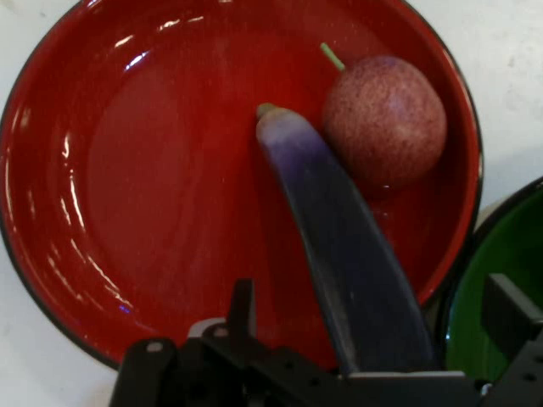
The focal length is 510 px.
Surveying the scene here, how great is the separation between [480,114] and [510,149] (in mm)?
27

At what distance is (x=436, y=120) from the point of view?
0.806 feet

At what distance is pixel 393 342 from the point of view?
0.615 feet

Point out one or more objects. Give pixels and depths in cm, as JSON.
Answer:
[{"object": "round speckled red fruit", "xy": [383, 119], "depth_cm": 23.9}, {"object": "eggplant", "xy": [340, 229], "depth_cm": 21.1}, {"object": "green plate", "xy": [500, 254], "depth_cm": 25.9}, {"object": "red plate", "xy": [153, 169], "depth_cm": 28.9}]

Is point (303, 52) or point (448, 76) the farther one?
point (303, 52)

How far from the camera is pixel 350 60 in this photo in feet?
0.991

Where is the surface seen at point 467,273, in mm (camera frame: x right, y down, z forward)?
(92, 33, 243)

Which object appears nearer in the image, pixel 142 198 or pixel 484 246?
pixel 484 246

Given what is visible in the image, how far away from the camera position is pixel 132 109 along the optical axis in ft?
0.976

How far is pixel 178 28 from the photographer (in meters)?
0.306

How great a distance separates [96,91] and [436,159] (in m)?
0.190

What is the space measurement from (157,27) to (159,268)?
0.141 meters

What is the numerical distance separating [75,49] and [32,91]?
0.110 ft

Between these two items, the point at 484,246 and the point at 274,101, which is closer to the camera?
the point at 484,246

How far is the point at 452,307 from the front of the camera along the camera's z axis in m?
0.239

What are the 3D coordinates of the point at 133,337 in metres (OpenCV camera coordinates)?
(-0.066, 0.064, 0.245)

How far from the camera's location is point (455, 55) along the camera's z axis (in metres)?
0.313

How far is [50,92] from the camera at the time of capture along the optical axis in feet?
0.911
